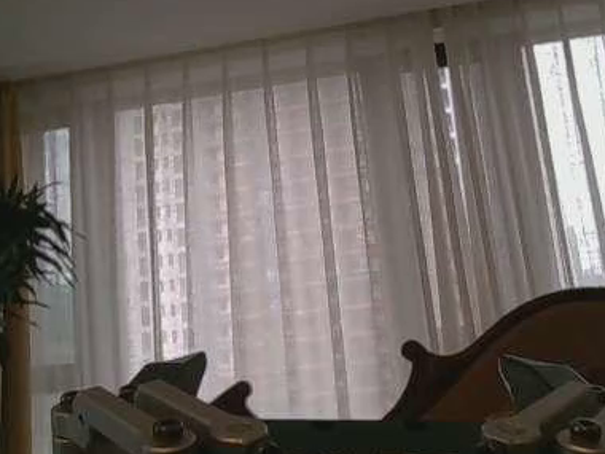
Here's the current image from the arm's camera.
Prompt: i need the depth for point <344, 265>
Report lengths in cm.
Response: 257.3 centimeters

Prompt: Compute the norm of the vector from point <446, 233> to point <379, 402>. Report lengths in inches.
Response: 28.5 inches

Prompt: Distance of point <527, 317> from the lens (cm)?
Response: 181.3 centimeters

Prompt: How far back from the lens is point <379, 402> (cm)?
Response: 244.1 centimeters

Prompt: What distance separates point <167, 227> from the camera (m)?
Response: 2.762 meters

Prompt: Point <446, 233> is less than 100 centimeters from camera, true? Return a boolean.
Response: false

